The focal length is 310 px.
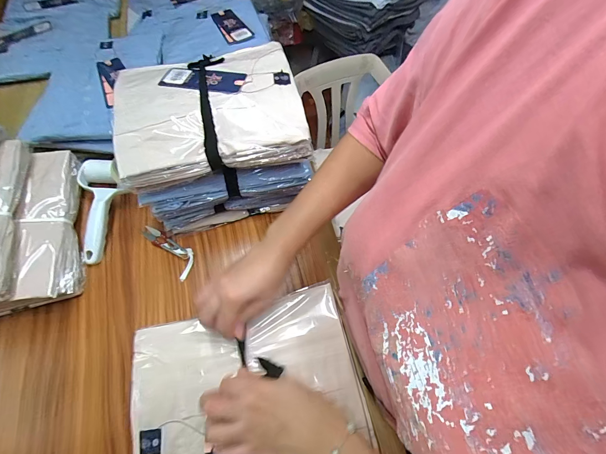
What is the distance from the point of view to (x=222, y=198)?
0.49 m

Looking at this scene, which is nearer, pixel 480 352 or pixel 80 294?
pixel 480 352

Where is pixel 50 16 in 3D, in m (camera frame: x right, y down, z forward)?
(-0.604, -0.505, 0.750)

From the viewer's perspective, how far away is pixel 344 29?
139.8 cm

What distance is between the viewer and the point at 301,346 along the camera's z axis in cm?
37.4

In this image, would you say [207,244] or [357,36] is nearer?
[207,244]

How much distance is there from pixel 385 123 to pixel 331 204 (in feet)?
0.37

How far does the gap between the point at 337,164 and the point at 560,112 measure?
0.837 ft

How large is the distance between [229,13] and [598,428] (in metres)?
0.79

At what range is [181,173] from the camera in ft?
1.38

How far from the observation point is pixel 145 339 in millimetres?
385

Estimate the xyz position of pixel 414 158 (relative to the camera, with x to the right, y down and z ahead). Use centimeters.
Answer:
(7.9, -4.9, 22.1)

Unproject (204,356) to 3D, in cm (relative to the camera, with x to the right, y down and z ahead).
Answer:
(-11.7, 15.3, 37.1)

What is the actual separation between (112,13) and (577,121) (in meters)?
1.03

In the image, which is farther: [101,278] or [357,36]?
[357,36]

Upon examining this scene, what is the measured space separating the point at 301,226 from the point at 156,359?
233mm

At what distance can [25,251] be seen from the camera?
452mm

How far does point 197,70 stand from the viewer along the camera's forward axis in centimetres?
46.0

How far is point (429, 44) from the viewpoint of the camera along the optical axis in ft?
0.80

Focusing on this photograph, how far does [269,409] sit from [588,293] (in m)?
0.27

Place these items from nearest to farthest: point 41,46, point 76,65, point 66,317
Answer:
point 66,317, point 76,65, point 41,46

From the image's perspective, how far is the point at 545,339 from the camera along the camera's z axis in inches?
5.90

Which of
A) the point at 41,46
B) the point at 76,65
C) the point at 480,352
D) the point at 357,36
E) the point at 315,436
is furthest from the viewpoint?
the point at 357,36
